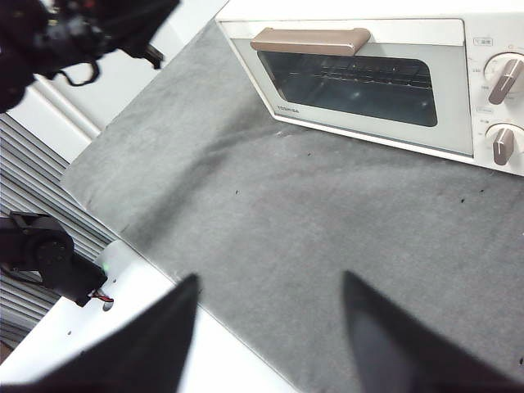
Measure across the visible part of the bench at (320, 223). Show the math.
True size ~ 30.1 cm
Edge pixels: (256, 350), (362, 141)
Apparent size = sqrt((362 - 256)**2 + (350 - 141)**2) = 234 px
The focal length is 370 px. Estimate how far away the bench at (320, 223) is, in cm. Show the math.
Depth = focal length * true size / apparent size = 370 * 30.1 / 234 = 47.6 cm
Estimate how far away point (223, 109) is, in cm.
70.7
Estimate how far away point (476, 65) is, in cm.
29.4
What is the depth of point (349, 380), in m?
0.349
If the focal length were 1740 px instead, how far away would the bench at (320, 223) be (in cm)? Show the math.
Depth = focal length * true size / apparent size = 1740 * 30.1 / 234 = 223.8 cm
